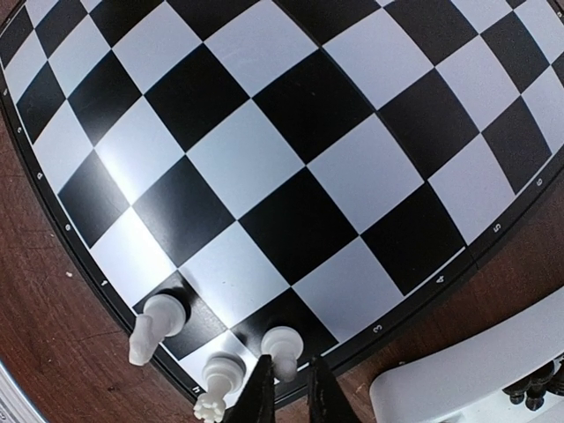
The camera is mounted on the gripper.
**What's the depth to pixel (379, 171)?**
around 0.103 m

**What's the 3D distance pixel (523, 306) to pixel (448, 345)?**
around 0.049 m

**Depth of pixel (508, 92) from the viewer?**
around 0.096 m

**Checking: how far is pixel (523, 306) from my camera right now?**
around 0.120 m

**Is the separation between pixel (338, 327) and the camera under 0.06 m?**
no

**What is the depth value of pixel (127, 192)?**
around 0.108 m

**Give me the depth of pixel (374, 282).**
around 0.107 m

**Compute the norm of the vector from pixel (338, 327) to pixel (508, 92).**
around 0.121 m

